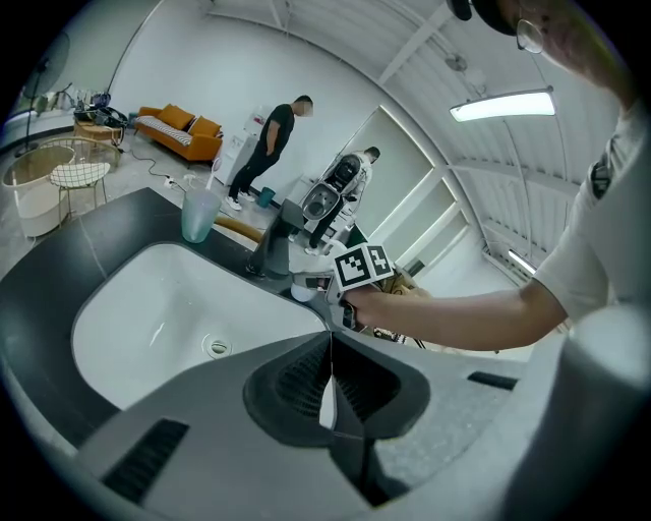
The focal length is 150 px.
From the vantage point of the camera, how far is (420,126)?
1960 millimetres

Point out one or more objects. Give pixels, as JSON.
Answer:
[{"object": "faucet", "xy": [270, 250]}]

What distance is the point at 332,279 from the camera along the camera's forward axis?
263mm

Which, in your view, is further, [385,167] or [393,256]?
[393,256]

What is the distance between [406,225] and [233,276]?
367.5 cm

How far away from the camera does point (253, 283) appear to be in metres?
0.33

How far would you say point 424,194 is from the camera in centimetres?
279.7

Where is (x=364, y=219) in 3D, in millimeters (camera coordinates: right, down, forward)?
(778, -827, 3176)

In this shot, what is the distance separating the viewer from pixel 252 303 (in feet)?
1.00

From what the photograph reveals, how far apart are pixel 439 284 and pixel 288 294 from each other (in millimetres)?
5150

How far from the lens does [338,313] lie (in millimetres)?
266

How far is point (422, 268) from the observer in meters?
3.95

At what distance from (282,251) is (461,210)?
178.46 inches

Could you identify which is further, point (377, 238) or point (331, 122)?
point (377, 238)

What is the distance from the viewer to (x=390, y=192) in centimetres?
289.6

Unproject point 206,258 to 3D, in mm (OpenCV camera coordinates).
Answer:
(-264, 2, 283)

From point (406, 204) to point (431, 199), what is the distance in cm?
67.9
